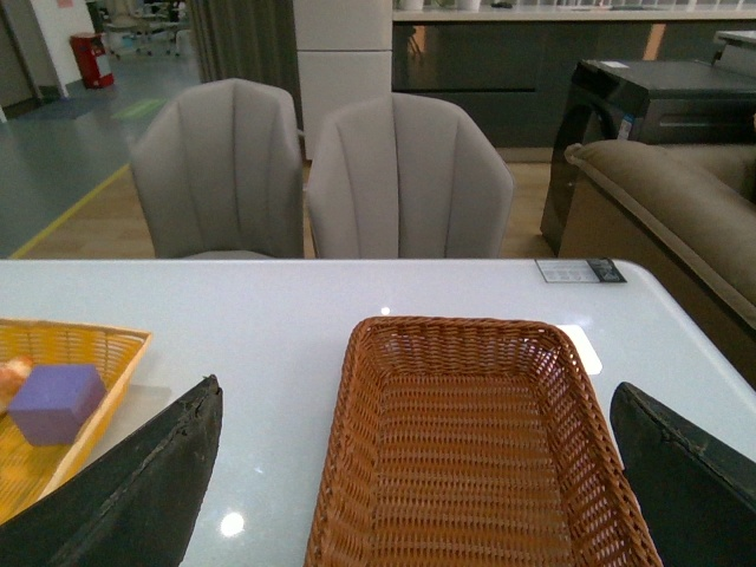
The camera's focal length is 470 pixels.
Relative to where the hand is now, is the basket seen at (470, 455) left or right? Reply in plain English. Right, as far as I can tell.
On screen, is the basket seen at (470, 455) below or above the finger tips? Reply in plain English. In the camera image, the basket seen at (470, 455) is below the finger tips.
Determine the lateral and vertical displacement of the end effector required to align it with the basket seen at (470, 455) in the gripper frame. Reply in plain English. Go 9cm to the right and 32cm down.
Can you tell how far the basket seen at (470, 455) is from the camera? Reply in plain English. Maybe 48cm.
